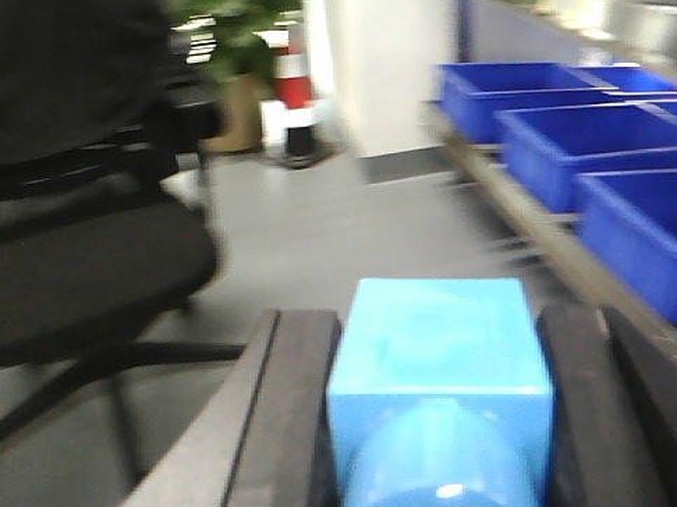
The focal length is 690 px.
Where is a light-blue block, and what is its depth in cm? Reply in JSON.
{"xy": [450, 346], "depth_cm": 9.9}
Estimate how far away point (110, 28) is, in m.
1.292
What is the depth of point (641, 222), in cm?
134.2
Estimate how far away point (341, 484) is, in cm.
9.0
